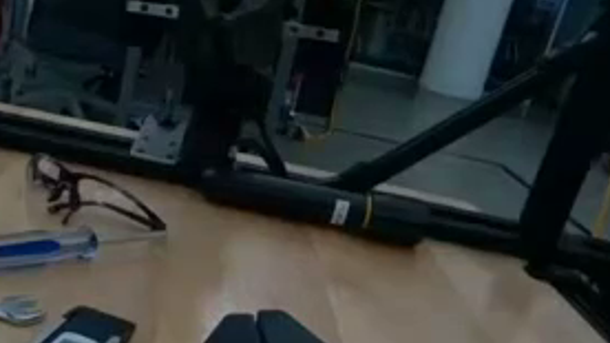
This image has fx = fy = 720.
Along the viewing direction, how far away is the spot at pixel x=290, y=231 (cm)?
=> Approximately 71.2 centimetres
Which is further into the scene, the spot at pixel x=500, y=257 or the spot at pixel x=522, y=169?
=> The spot at pixel x=522, y=169
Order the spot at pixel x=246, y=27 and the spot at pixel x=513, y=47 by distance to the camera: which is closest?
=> The spot at pixel x=246, y=27
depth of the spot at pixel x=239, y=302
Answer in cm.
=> Approximately 53.4 centimetres
